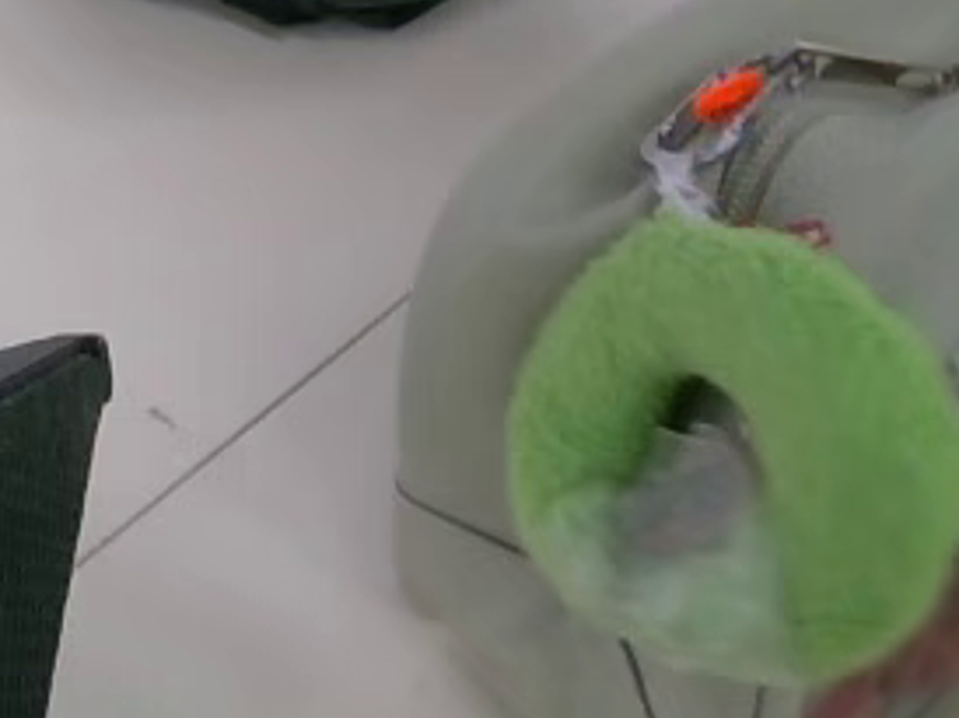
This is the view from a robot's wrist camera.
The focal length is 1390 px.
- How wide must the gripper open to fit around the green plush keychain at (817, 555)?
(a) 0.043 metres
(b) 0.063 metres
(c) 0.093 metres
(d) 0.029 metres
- b
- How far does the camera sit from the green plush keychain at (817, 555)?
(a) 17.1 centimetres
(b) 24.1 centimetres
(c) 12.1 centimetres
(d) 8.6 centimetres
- a
